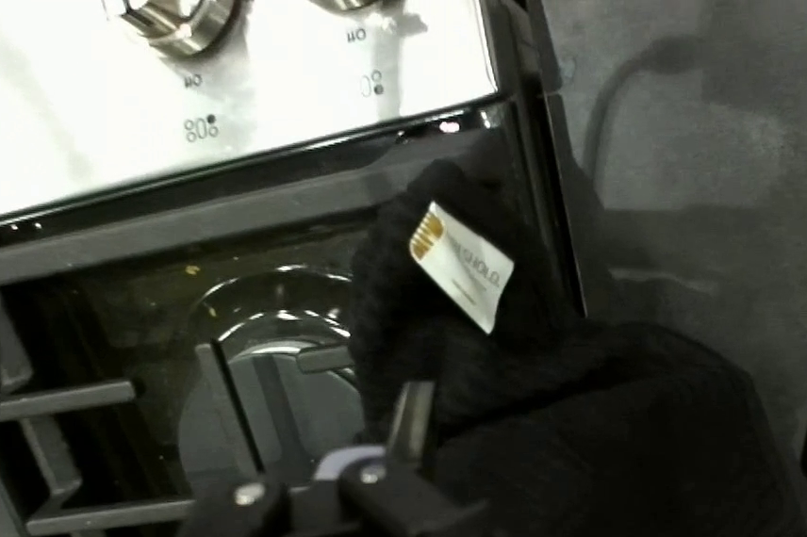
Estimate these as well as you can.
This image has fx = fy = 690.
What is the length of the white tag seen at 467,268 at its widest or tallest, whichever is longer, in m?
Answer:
0.037
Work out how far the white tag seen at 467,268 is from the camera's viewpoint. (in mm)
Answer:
230
